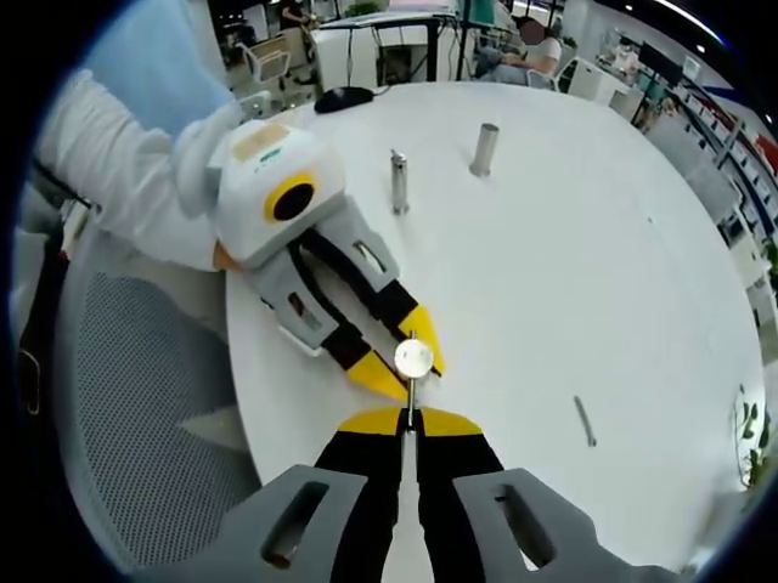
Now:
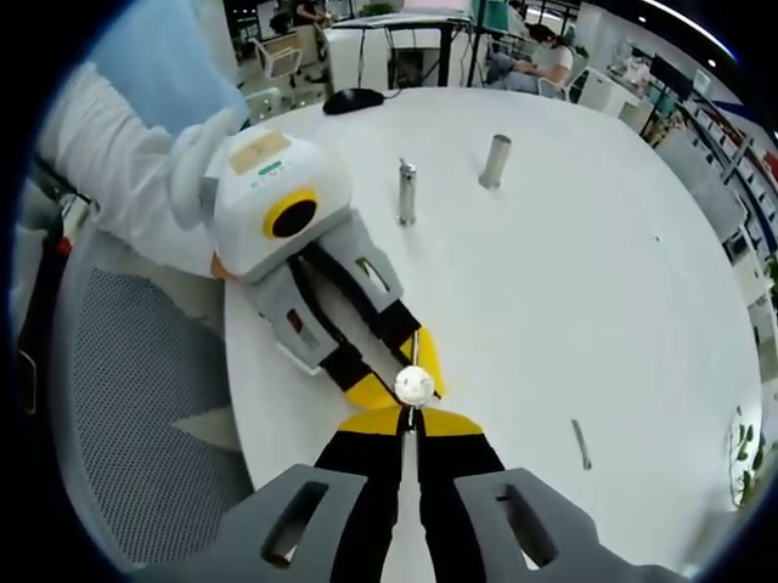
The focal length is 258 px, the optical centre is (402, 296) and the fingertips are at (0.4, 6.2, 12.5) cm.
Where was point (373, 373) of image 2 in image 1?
[373, 351]
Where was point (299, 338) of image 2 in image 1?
[301, 320]
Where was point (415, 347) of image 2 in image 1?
[413, 325]
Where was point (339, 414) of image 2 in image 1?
[340, 398]
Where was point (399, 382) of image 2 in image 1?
[399, 355]
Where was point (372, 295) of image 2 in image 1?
[369, 276]
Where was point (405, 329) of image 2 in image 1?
[402, 308]
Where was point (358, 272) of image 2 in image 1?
[355, 255]
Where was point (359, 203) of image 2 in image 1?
[353, 192]
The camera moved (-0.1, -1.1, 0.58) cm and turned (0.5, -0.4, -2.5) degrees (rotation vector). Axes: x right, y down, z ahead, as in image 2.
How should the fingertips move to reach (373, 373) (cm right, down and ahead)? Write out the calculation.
In image 1: (373, 351)
Lens distortion: small
Corrected for the turn = (373, 351) rotated by (-0.5, 0.4, 2.5) degrees = (372, 352)
Disparity in y = 352 - 373 = -21 px
Pixels from centre = 352 - 296 = 56 px
Depth = (focal length · move down - pixels from centre · move ahead) / disparity = (258 · (-1.1) - 56 · 0.58) / (-21) = (-283.8 - 32.48) / (-21) = -316.28 / (-21) = 15.1 cm
Right of the camera ≈ -1.7 cm
Down from the camera ≈ 4.7 cm
Offset = (right, down, depth) - fingertips = (-1.7, 4.7, 15.1) - (0.4, 6.2, 12.5) = (-2.1, -1.5, 2.6) cm
If I closed now, would that point be between the fingertips? no
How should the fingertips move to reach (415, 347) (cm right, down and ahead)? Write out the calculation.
In image 1: (413, 325)
Lens distortion: small
Corrected for the turn = (413, 325) rotated by (-0.5, 0.4, 2.5) degrees = (413, 328)
Disparity in y = 328 - 347 = -19 px
Pixels from centre = 328 - 296 = 32 px
Depth = (focal length · move down - pixels from centre · move ahead) / disparity = (258 · (-1.1) - 32 · 0.58) / (-19) = (-283.8 - 18.56) / (-19) = -302.36 / (-19) = 15.9 cm
Right of the camera ≈ 0.8 cm
Down from the camera ≈ 3.3 cm
Offset = (right, down, depth) - fingertips = (0.8, 3.3, 15.9) - (0.4, 6.2, 12.5) = (0.4, -2.9, 3.4) cm
If I closed now, would that point be between the fingertips? no
